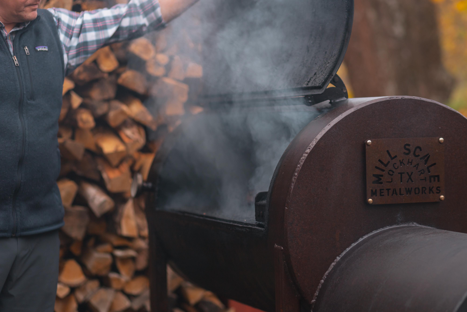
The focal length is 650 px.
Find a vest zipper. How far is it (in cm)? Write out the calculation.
Location: (23, 149)
Edge pixels: (14, 235), (16, 57)
Span in the image = √((16 − 14)² + (235 − 57)²) = 178 px
Actual span ≈ 50.7 cm
Depth = focal length × actual span ÷ span in the image = 650 × 50.7 ÷ 178 = 185.1 cm
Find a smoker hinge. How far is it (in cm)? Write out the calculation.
Location: (329, 92)
Edge pixels: (306, 103), (345, 85)
Span in the image = √((345 − 306)² + (103 − 85)²) = 43 px
Actual span ≈ 11.9 cm
Depth = focal length × actual span ÷ span in the image = 650 × 11.9 ÷ 43 = 179.9 cm
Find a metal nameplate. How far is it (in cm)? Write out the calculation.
Location: (405, 170)
Edge pixels: (366, 174), (443, 166)
Span in the image = √((443 − 366)² + (174 − 166)²) = 77 px
Actual span ≈ 20.4 cm
Depth = focal length × actual span ÷ span in the image = 650 × 20.4 ÷ 77 = 172.2 cm
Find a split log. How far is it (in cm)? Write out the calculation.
Location: (99, 89)
Edge pixels: (76, 92), (116, 85)
Span in the image = √((116 − 76)² + (92 − 85)²) = 41 px
Actual span ≈ 15.7 cm
Depth = focal length × actual span ÷ span in the image = 650 × 15.7 ÷ 41 = 248.9 cm
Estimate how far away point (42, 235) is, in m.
1.96
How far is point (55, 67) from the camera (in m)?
1.99
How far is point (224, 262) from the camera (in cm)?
196.6
